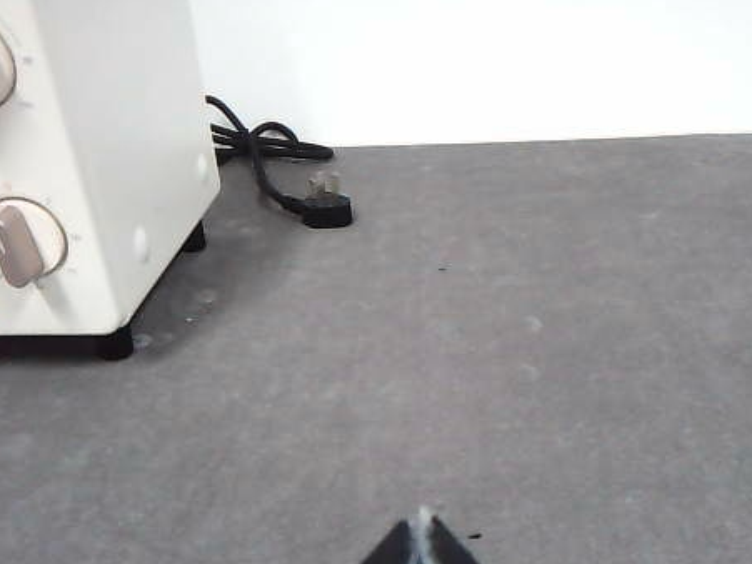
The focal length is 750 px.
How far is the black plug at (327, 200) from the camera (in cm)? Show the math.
Real size: about 3.7 cm
Edges: (302, 200), (350, 200)
Size in the image = 350 - 302 = 48 px
Depth = focal length * real size / size in the image = 750 * 3.7 / 48 = 57.8 cm
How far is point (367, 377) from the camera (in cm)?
38.6
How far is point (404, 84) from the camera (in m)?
0.705
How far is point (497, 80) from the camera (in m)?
0.707
